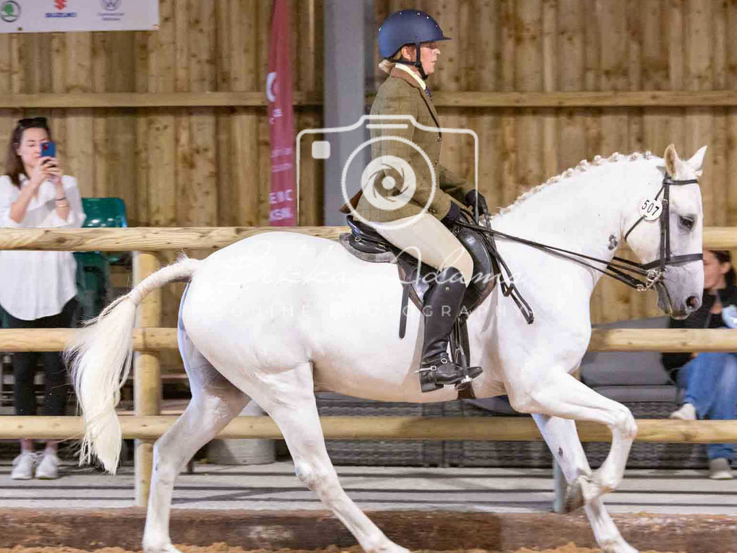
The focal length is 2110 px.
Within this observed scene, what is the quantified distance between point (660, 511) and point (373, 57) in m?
9.70

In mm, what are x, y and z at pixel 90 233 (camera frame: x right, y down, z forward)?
(-1272, -195, 9677)

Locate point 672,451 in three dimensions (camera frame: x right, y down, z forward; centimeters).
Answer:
(182, 105, 1262)

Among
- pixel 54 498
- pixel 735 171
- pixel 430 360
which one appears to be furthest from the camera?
pixel 735 171

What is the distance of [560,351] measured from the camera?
335 inches

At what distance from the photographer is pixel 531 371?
332 inches

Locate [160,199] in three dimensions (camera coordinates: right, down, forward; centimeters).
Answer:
(-190, -71, 1931)

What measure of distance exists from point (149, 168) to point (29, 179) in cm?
709

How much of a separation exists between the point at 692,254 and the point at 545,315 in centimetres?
64

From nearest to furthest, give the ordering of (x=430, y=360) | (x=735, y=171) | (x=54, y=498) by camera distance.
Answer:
(x=430, y=360) < (x=54, y=498) < (x=735, y=171)

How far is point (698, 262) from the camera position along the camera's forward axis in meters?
8.50

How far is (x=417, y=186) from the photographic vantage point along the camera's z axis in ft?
27.7

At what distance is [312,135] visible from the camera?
1910 cm

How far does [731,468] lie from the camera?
12623 mm

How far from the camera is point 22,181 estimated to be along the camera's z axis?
485 inches

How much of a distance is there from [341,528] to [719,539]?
1.70 metres

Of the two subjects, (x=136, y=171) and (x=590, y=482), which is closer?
(x=590, y=482)

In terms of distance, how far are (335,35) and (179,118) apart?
2.12m

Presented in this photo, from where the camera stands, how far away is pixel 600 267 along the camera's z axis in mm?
8793

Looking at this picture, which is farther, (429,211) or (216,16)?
(216,16)

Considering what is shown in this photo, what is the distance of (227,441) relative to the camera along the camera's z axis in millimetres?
12939

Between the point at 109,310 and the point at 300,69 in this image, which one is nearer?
the point at 109,310

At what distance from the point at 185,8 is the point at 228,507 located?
9705 mm
